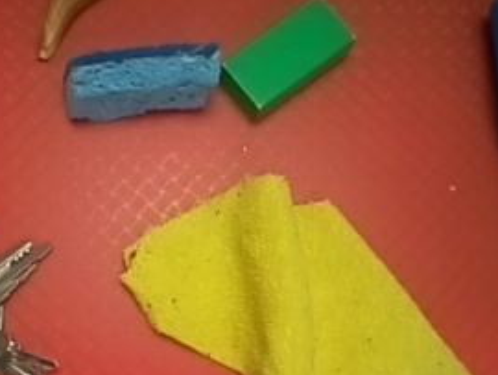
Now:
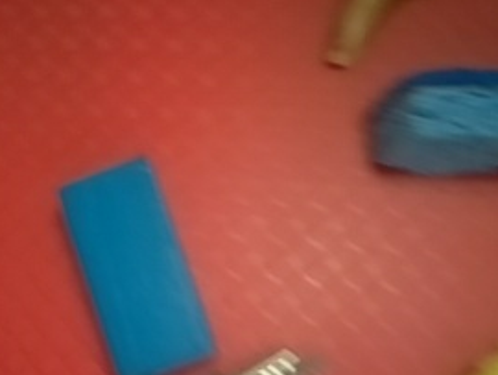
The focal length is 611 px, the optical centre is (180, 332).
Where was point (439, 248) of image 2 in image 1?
[117, 165]
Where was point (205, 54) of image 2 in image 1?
out of view
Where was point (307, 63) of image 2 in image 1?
[23, 60]
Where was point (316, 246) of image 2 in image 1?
[39, 174]
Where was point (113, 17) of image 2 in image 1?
out of view
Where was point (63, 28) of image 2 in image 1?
out of view
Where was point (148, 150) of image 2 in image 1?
out of view
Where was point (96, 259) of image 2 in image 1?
out of view
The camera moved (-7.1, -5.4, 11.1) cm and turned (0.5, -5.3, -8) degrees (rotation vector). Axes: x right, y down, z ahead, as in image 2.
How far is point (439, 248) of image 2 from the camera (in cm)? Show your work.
In image 1: (117, 165)
Lens distortion: small
Without the rotation = (117, 165) rotated by (-0.5, 5.3, 8) degrees = (197, 168)
Shift in x = 197 − 439 = -242 px
Pixels from centre = 197 − 180 = 17 px
Depth = (focal length × move right − pixels from centre × move ahead) ÷ shift = (611 × (-7.1) − 17 × 11.1) ÷ (-242) = (-4338.1 − 188.7) ÷ (-242) = -4526.8 ÷ (-242) = 18.7 cm
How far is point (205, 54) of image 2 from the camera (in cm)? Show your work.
In image 1: out of view, so can't triangulate
Estimated depth ≈ 19.3 cm
